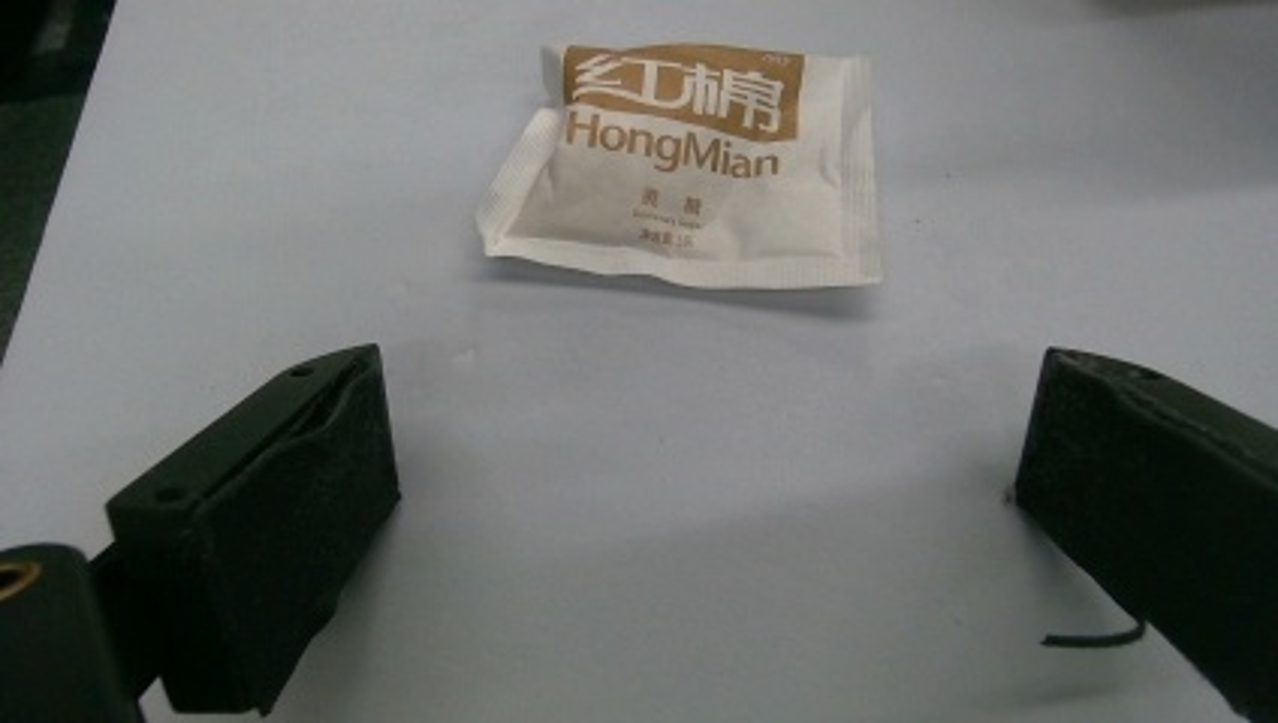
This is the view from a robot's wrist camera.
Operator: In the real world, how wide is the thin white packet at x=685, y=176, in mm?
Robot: 42 mm, roughly.
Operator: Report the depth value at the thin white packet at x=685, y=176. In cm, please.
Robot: 11.1 cm, roughly.
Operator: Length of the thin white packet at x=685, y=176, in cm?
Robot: Maybe 6.4 cm.
